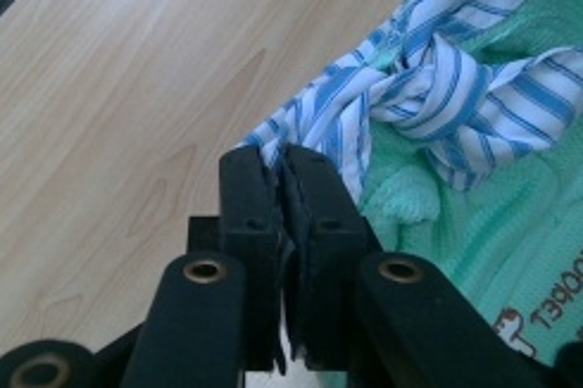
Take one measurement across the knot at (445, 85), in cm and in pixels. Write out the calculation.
True size ≈ 1.9 cm
Endpoints: (400, 129), (472, 60)
Apparent size = √((472 - 400)² + (129 - 60)²) = 100 px
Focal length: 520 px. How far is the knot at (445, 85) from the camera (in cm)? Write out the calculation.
Depth = focal length × true size / apparent size = 520 × 1.9 / 100 = 9.9 cm
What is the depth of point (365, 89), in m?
0.098
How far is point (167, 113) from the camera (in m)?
0.300
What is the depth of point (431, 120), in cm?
10.4
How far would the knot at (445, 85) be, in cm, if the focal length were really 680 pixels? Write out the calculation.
Depth = focal length × true size / apparent size = 680 × 1.9 / 100 = 12.9 cm
